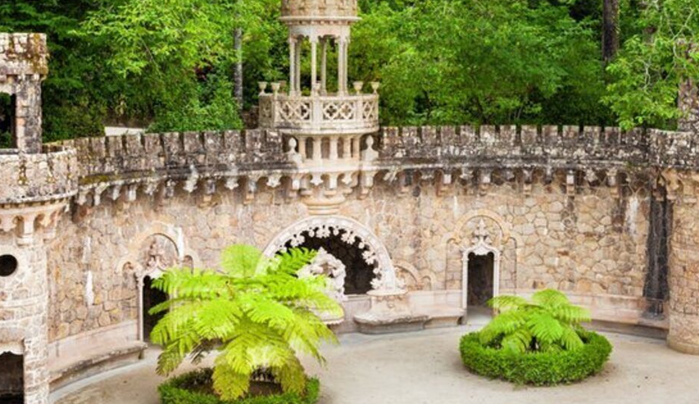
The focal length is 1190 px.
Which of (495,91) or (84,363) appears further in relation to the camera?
(495,91)

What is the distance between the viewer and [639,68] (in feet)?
96.4

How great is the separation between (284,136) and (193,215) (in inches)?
115

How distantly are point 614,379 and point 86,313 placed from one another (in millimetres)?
12070

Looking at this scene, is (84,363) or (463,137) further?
(463,137)

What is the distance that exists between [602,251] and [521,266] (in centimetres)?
216

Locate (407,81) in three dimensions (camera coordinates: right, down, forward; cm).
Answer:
(158, -330, 3254)

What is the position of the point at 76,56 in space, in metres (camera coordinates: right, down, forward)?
(-6.41, -3.41, 27.87)

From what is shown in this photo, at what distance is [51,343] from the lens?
25890mm

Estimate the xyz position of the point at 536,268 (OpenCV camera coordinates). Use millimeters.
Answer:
(4995, 1783, 31857)

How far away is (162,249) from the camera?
28221 mm

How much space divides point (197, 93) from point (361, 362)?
8.33m

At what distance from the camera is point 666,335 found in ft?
100

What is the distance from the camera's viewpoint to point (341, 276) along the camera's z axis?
30.7m

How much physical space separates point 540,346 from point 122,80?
39.2 feet

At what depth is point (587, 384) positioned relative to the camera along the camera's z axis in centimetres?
2674

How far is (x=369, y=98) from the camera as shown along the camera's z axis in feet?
96.4

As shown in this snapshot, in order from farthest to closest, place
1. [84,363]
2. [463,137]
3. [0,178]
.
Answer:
[463,137] > [84,363] > [0,178]

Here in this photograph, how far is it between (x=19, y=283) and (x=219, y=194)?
7275mm

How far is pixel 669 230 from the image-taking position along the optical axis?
3009 centimetres

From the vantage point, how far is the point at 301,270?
101 ft

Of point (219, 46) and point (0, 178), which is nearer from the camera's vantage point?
point (0, 178)

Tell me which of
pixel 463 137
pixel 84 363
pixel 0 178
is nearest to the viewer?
pixel 0 178
